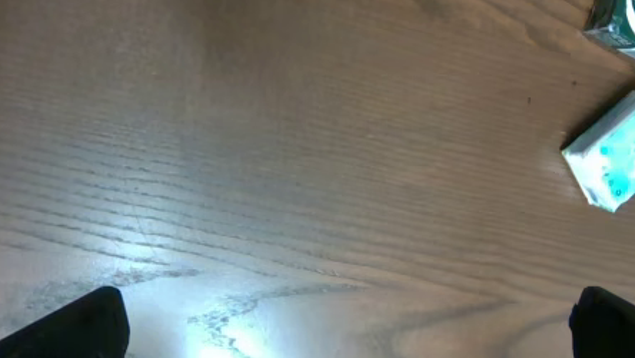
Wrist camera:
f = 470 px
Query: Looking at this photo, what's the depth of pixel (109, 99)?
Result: 25.7 centimeters
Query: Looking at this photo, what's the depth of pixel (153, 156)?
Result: 26.8 centimeters
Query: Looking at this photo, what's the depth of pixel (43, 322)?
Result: 8.2 centimeters
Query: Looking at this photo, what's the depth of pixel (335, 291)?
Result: 30.9 centimeters
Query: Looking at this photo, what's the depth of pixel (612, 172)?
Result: 30.3 centimeters
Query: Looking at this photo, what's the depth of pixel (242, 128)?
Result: 27.5 centimeters
